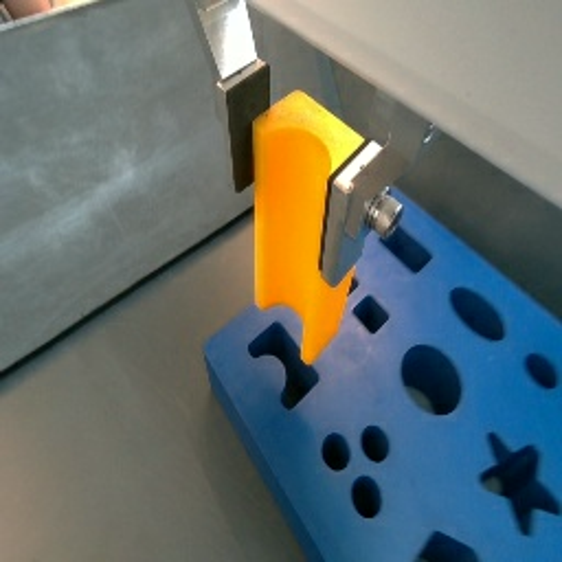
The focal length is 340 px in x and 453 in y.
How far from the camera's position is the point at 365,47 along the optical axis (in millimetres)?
77

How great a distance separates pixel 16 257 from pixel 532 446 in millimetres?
420

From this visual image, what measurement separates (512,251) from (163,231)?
0.359m

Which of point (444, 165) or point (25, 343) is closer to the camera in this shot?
point (25, 343)

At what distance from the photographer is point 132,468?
0.264m

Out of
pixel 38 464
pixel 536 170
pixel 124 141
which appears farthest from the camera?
pixel 124 141

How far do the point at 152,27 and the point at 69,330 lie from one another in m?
0.253

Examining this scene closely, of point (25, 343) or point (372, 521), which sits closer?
point (372, 521)

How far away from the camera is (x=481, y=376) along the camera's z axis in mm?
246

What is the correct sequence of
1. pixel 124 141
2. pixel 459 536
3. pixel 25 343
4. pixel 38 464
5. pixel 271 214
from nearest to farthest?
pixel 271 214 → pixel 459 536 → pixel 38 464 → pixel 25 343 → pixel 124 141

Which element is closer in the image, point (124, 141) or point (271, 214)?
point (271, 214)

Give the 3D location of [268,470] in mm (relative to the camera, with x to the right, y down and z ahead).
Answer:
(-4, 94, 225)

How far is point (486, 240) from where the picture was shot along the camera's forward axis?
363mm

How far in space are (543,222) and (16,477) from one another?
0.482 meters

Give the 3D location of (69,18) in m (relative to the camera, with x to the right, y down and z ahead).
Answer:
(-0.202, -0.194, 0.334)

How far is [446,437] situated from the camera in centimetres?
22.4

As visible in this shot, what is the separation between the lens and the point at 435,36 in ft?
0.214

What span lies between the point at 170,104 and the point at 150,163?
56mm

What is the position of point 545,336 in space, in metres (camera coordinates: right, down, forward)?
(0.209, 0.032, 0.262)

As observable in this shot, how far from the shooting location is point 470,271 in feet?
0.972

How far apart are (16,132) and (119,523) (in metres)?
0.273

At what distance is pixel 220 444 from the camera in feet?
0.897

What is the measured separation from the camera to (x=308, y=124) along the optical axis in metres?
0.144
